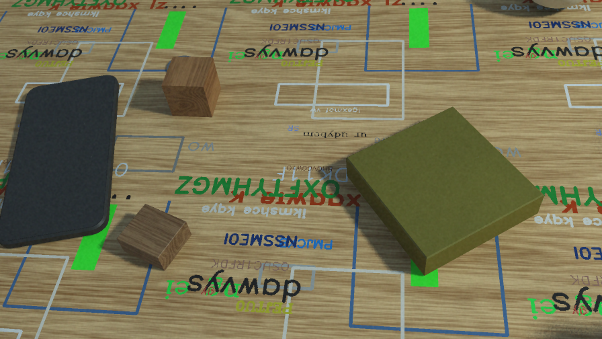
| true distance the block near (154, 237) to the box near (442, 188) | 18.7 cm |
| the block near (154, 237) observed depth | 39.4 cm |
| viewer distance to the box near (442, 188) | 39.1 cm |
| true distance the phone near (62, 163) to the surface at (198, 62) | 12.7 cm |
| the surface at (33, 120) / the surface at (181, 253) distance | 18.3 cm |
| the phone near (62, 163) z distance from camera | 45.4 cm |
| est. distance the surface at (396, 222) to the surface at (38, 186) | 25.8 cm |
